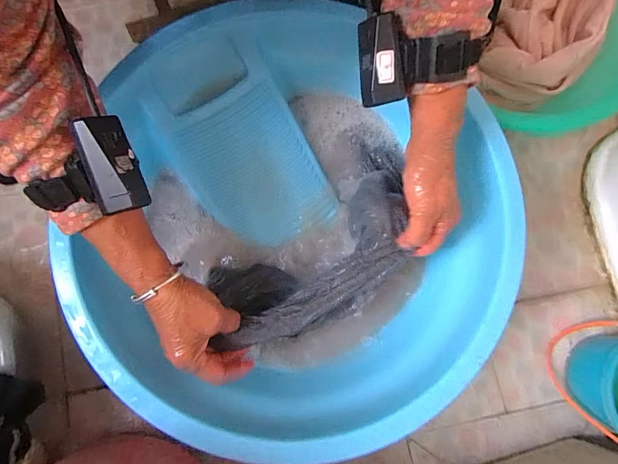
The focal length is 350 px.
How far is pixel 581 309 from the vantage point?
0.56 metres

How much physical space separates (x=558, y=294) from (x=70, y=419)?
2.407 feet

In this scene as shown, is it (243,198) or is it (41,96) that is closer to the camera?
(41,96)

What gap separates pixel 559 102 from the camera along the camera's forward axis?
0.52 meters

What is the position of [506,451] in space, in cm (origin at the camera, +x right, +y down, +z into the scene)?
(28.1, 31.5, 52.7)

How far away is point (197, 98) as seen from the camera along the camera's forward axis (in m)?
0.41

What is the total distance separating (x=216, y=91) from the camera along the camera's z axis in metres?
0.42

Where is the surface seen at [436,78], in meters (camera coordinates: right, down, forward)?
(0.106, -0.129, 0.302)

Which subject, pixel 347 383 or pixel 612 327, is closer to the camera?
pixel 347 383

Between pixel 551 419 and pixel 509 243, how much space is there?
1.128 feet

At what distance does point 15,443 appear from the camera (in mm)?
364

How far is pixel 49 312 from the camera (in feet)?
1.60

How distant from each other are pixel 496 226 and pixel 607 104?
261 millimetres

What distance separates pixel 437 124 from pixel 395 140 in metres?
0.16

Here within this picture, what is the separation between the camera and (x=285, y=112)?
442mm

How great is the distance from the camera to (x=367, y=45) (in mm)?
300

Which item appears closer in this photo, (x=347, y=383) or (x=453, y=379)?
(x=453, y=379)

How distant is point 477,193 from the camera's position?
1.367 ft

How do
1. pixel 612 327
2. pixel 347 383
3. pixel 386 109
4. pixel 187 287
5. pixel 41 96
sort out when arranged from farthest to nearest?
pixel 612 327 → pixel 386 109 → pixel 347 383 → pixel 187 287 → pixel 41 96

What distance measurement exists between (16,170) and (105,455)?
1.072 feet

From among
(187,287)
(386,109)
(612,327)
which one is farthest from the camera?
(612,327)

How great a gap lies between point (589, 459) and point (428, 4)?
1.852ft

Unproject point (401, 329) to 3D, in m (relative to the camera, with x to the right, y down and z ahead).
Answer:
(0.114, 0.122, 0.448)
